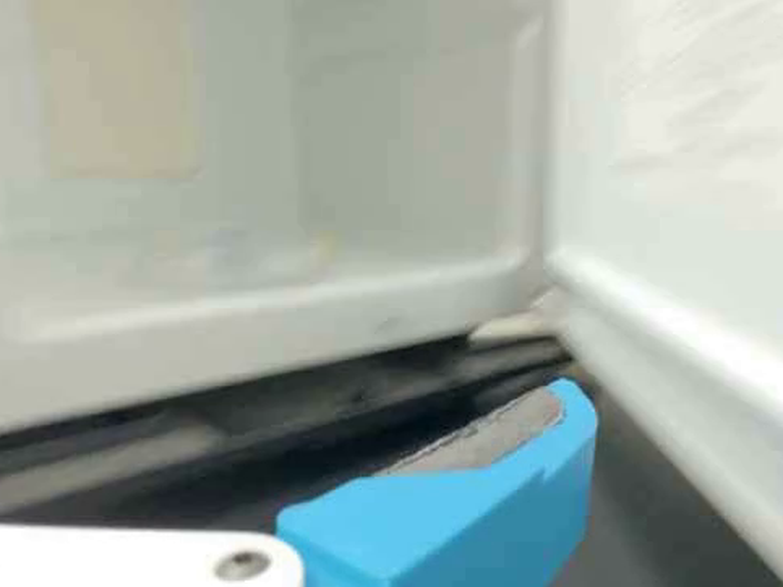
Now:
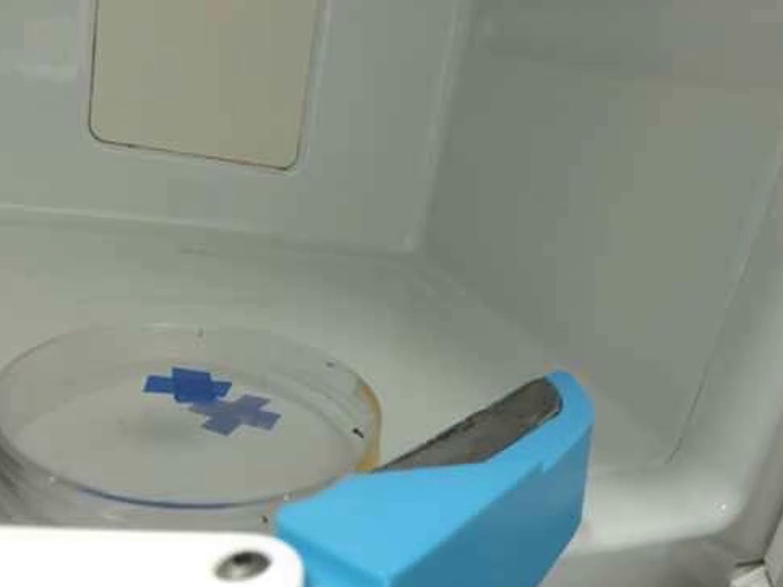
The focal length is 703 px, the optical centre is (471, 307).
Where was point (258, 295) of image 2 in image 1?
[208, 242]
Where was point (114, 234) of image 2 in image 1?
[83, 235]
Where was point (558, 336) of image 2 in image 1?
[410, 222]
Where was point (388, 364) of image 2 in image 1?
[311, 250]
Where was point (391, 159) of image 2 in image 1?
[263, 155]
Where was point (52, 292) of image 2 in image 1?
[76, 256]
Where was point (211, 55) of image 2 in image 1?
[123, 101]
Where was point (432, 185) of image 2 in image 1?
[296, 169]
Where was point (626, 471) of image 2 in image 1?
[464, 257]
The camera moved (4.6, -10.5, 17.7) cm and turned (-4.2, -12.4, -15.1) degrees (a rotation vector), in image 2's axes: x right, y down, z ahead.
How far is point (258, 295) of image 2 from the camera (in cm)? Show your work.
Same point in image 1: (208, 242)
Lens distortion: small
Without the rotation = (208, 242) rotated by (4.2, 12.4, 15.1) degrees = (398, 150)
Disparity in y = 150 - 295 = -145 px
Pixels from centre = 150 - 307 = -157 px
Depth = (focal length · move down - pixels from centre · move ahead) / disparity = (703 · (-10.5) - (-157) · 17.7) / (-145) = (-7381.5 - (-2778.9)) / (-145) = -4602.6 / (-145) = 31.7 cm
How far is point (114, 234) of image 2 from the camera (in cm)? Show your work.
Same point in image 1: (83, 235)
Lens distortion: small
Without the rotation = (83, 235) rotated by (4.2, 12.4, 15.1) degrees = (293, 118)
Disparity in x = 293 - 114 = 179 px
Pixels from centre = 293 - 471 = -178 px
Depth = (focal length · move right - pixels from centre · move ahead) / disparity = (703 · 4.6 - (-178) · 17.7) / 179 = (3233.8 - (-3150.6)) / 179 = 6384.4 / 179 = 35.7 cm
